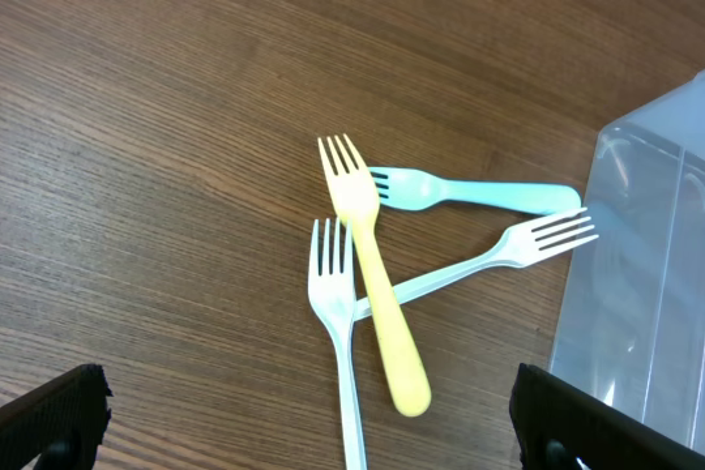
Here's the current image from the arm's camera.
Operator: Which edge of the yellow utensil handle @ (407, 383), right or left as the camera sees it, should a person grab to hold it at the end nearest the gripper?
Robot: Left.
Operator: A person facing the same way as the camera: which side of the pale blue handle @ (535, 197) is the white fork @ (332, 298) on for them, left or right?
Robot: Left.
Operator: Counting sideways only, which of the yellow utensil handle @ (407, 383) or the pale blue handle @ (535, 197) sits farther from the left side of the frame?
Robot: The pale blue handle.
